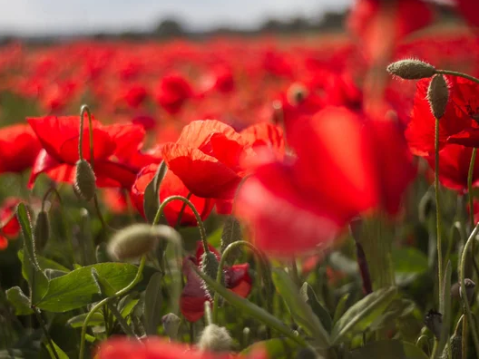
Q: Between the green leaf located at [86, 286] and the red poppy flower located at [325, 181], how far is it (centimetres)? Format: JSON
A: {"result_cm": 16.5}
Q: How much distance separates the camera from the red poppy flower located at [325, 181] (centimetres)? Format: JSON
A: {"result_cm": 32.1}
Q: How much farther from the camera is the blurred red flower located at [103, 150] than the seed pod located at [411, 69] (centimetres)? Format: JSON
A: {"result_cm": 12.0}
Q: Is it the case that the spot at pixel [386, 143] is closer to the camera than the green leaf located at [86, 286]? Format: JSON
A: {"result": true}
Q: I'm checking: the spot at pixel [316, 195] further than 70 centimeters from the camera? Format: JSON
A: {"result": false}
